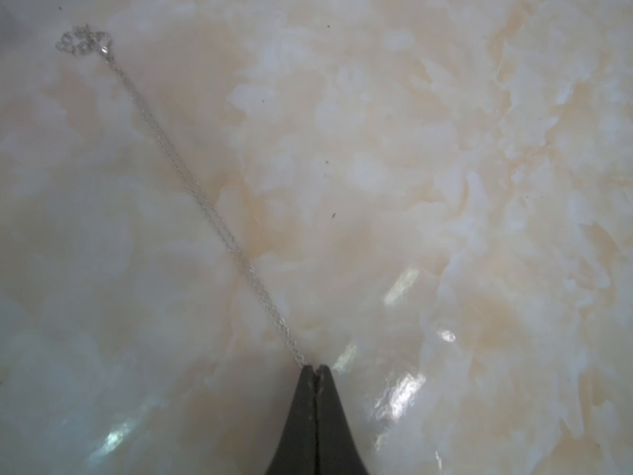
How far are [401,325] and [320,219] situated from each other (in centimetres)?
5.1

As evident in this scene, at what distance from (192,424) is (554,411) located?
13.8cm

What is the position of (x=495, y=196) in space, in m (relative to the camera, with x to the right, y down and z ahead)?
(0.083, -0.018, 0.122)

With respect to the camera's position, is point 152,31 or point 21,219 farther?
point 152,31

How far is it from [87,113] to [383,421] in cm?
16.4

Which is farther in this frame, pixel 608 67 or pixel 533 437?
pixel 608 67

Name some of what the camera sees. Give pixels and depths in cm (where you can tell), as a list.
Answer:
- table (474, 165): 12.4 cm
- necklace (204, 205)

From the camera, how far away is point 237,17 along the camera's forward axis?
127mm

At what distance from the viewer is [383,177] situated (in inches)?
4.66

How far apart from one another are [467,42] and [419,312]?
13.4 centimetres

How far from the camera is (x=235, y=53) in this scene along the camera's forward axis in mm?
123

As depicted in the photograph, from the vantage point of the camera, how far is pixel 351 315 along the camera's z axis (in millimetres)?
105

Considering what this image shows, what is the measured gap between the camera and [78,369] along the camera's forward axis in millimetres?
93

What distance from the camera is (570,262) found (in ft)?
0.392

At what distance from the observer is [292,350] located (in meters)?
0.101

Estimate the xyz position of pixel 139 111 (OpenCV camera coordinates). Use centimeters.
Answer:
(-7.6, -5.0, 11.3)

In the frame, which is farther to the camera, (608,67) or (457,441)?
(608,67)

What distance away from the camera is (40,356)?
0.303ft
